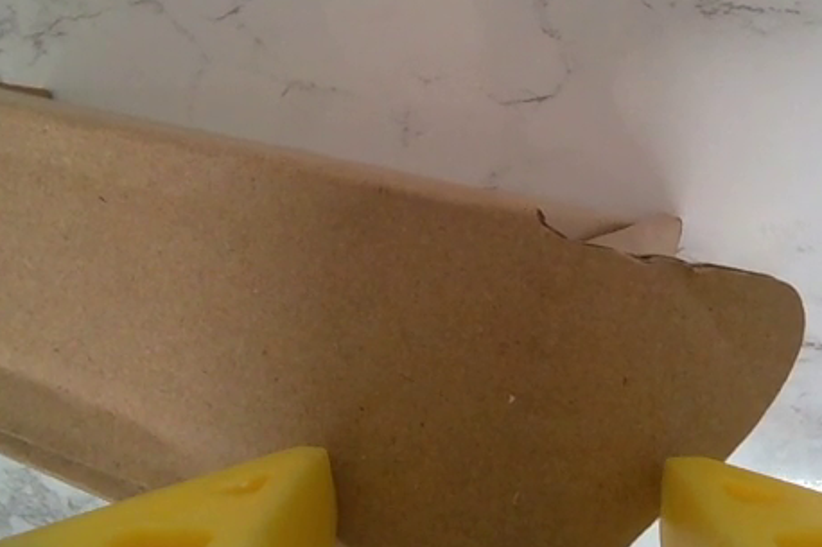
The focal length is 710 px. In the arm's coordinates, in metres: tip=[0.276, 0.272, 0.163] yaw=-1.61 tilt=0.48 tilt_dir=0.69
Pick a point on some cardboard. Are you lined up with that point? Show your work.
Cardboard: at (160, 307)
Where the gripper would land: (497, 488)
Gap right in the picture ≈ -0.054 m
Gap up in the picture ≈ 0.021 m
Picture right, in the arm's axes = (cos(yaw), sin(yaw)) = (cos(-1.61), sin(-1.61)) = (-0.039, -0.999)
Picture up, in the arm's axes = (-sin(yaw), cos(yaw)) = (0.999, -0.039)
Move = gap right × picture right + gap up × picture up = -0.054 × (-0.039, -0.999) + 0.021 × (0.999, -0.039) = (0.023, 0.053) m
Goal = tip + move = (0.276, 0.272) + (0.023, 0.053) = (0.299, 0.325) m
Length of the move = √(0.023² + 0.053²) = 0.058 m
Lined up (within 0.02 m)? 0.058 ≥ 0.02, so no
